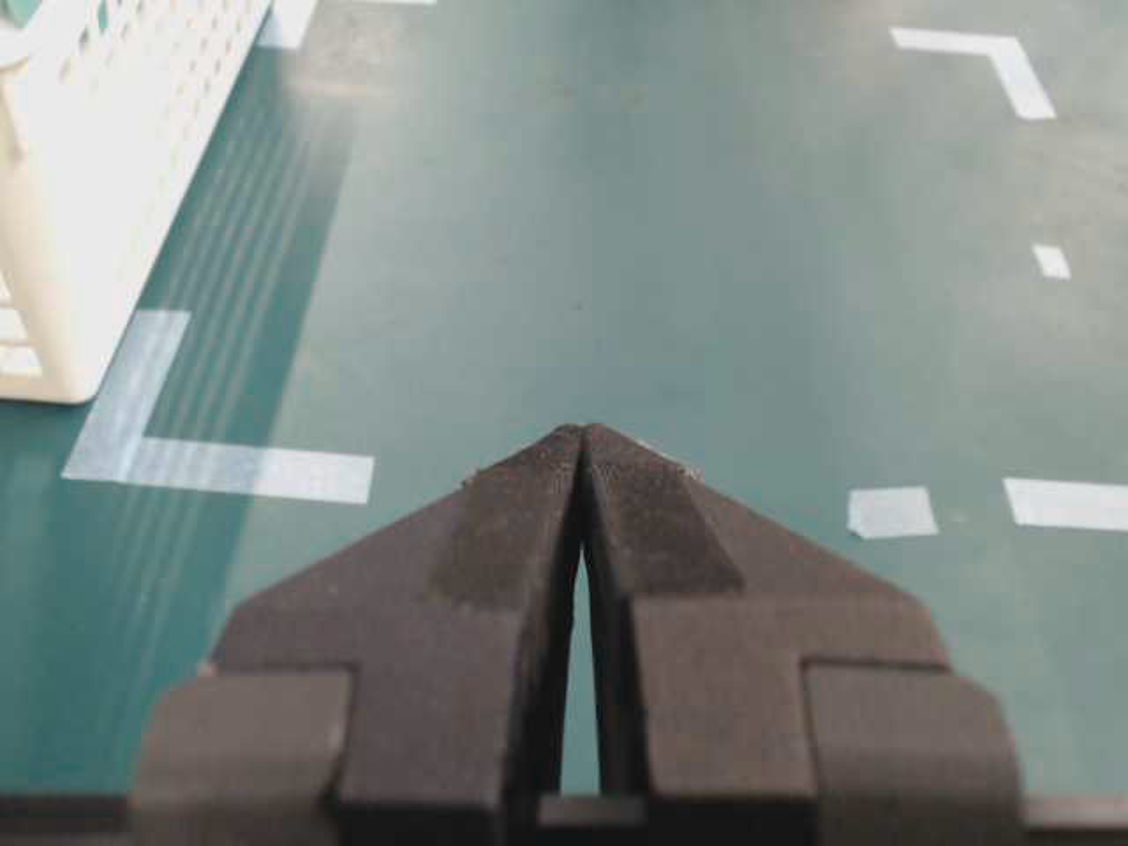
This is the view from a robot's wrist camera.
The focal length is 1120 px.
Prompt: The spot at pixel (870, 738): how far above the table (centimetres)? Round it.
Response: 20

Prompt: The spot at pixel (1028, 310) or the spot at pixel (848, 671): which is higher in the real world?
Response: spot at pixel (848, 671)

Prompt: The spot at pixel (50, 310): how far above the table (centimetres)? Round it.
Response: 4

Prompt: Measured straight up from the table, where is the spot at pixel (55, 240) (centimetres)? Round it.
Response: 6

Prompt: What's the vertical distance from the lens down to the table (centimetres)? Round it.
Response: 26

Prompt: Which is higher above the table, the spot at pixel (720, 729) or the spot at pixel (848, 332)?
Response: spot at pixel (720, 729)

